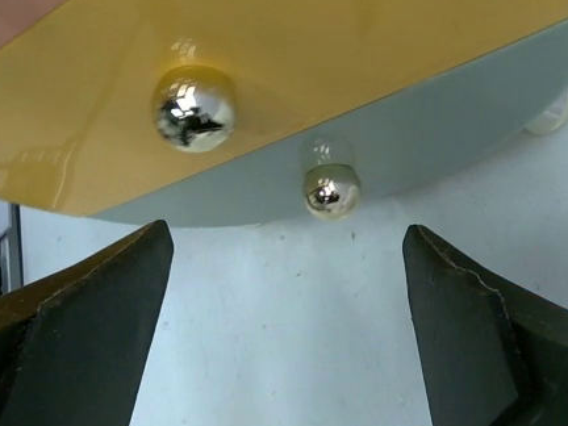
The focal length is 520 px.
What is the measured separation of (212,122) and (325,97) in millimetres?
36

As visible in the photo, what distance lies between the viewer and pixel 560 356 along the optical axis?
0.061 meters

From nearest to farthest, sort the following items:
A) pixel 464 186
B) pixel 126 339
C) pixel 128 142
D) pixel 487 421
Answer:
pixel 487 421 → pixel 126 339 → pixel 128 142 → pixel 464 186

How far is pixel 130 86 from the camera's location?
0.139m

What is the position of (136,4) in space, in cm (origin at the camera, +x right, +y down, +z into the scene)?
(-3.3, -4.6, 11.2)

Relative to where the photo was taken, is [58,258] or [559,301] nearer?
[559,301]

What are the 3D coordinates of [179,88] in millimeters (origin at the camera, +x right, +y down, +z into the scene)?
(-26, -32, 131)

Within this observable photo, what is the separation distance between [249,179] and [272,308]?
0.095 m

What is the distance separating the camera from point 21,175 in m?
0.183

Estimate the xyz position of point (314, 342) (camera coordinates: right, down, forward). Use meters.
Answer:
(0.015, 0.062, 0.251)

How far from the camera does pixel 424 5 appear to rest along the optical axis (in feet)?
0.384

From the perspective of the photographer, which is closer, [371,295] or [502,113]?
[502,113]

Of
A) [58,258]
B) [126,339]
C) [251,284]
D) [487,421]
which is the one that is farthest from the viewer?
[58,258]

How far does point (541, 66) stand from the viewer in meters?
0.143

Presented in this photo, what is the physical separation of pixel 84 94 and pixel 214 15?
0.048 meters

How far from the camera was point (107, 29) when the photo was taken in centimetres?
11.9

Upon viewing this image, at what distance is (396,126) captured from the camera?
0.555 ft

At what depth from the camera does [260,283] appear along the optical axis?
0.278 metres

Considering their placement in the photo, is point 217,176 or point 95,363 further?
point 217,176

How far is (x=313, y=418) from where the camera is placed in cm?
24.2

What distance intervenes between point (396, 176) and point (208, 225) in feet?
0.298

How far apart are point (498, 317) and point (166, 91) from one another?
0.095m

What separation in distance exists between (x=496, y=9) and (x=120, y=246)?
0.108 metres
